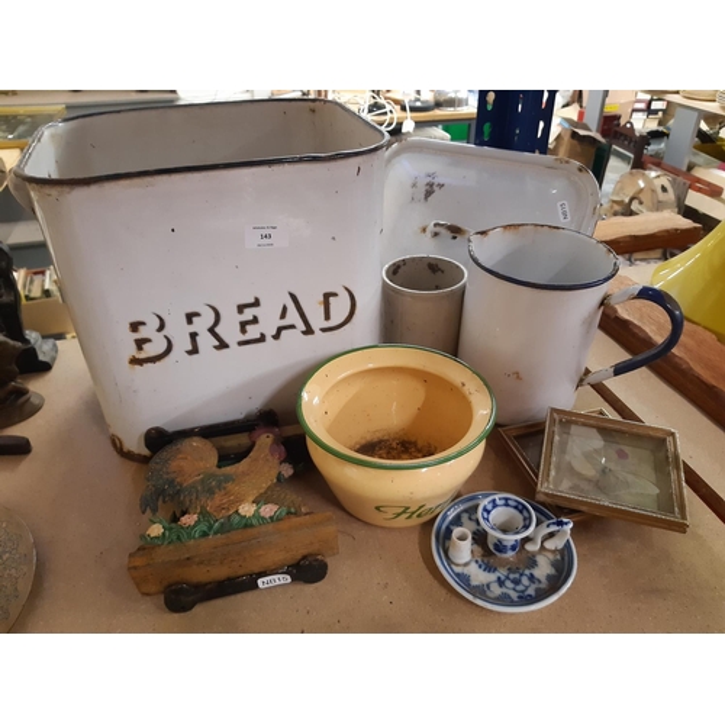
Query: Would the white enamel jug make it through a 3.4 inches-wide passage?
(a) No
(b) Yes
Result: a
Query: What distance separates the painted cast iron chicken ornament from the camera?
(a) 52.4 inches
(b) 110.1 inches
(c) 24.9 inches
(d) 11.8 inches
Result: c
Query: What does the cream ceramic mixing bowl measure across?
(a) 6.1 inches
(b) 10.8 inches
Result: a
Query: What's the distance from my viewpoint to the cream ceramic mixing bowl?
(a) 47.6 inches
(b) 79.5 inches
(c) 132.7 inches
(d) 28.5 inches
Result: d
